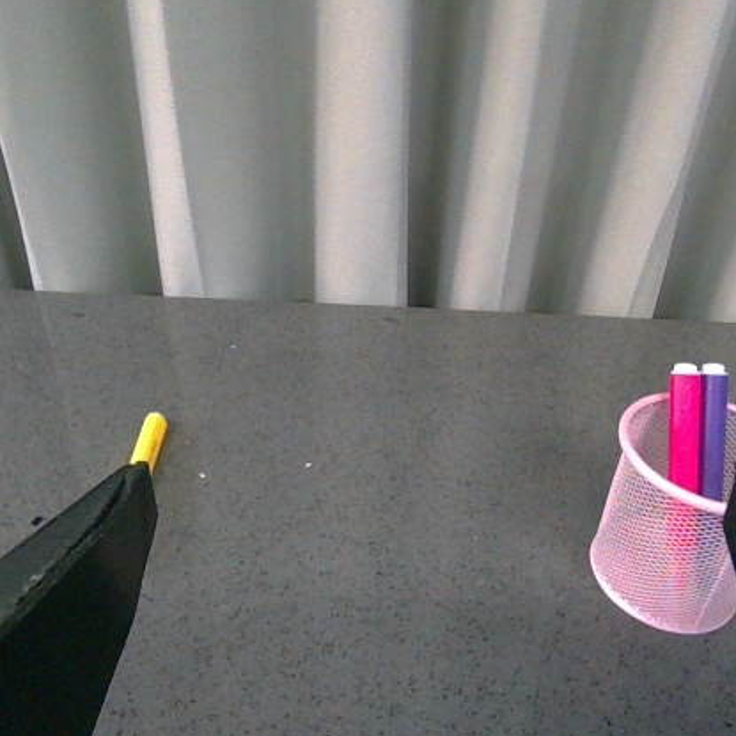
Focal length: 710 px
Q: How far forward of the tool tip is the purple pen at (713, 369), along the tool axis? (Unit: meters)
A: Still 0.229 m.
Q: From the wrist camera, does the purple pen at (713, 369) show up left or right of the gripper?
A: Easy: right.
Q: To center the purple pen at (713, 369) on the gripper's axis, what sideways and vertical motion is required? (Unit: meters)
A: You'd move 0.169 m to the right and 0.123 m down.
